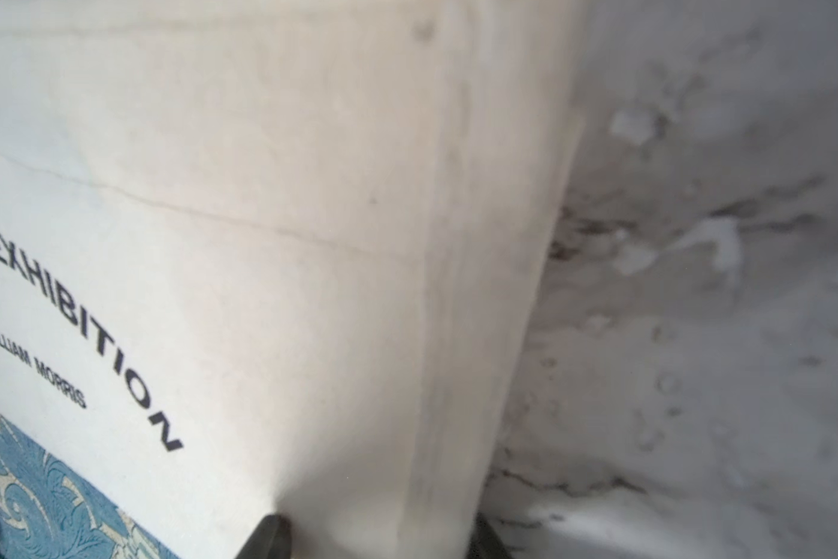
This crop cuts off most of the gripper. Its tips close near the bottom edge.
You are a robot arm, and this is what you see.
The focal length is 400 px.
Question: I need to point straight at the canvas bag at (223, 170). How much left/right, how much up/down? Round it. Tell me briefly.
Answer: 2cm to the left and 8cm up, roughly.

